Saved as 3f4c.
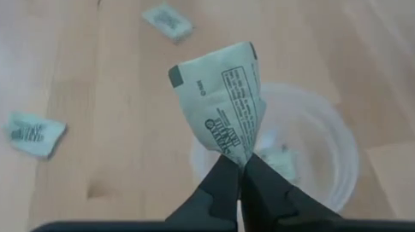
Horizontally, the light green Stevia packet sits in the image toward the left.
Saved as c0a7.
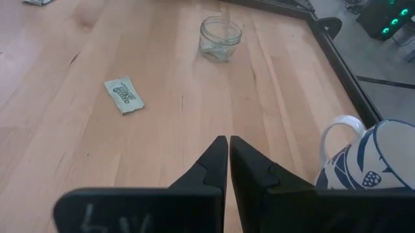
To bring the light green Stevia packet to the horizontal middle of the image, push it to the right.
